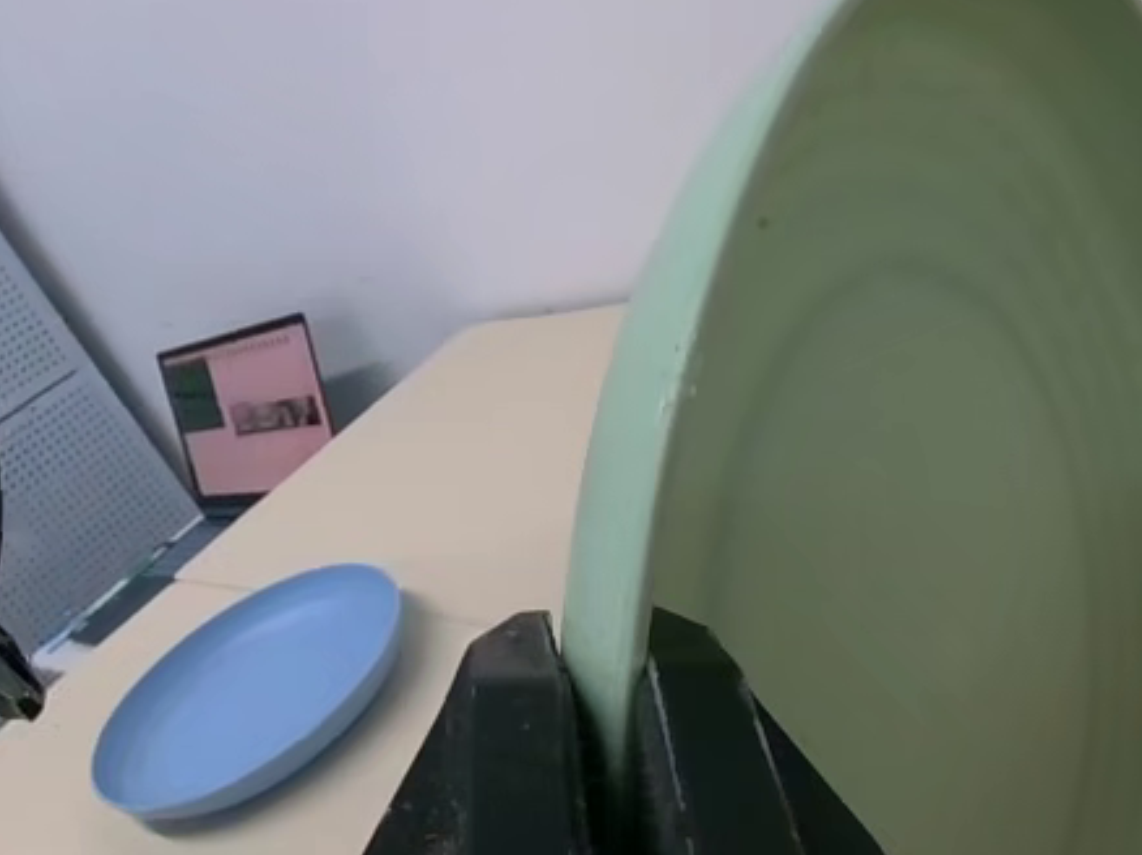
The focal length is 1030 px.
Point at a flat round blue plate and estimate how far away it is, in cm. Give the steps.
Position in the image: (251, 692)
Edges: (111, 802), (397, 588)
Apparent span = √((397 - 111)² + (802 - 588)²) = 357 px
True span ≈ 18.5 cm
Distance = focal length × true span / apparent span = 1030 × 18.5 / 357 = 53.4 cm
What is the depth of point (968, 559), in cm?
15.8
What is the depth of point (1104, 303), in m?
0.171
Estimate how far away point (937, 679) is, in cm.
15.2
